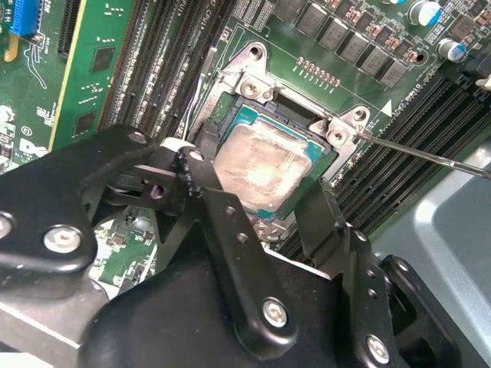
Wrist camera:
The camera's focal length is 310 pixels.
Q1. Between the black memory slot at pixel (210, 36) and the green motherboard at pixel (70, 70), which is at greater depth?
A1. the black memory slot

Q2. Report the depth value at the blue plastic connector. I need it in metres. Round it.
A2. about 0.11 m

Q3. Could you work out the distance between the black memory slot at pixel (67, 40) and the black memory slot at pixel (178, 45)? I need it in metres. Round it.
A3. about 0.04 m

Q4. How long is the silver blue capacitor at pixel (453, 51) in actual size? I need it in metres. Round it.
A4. about 0.01 m

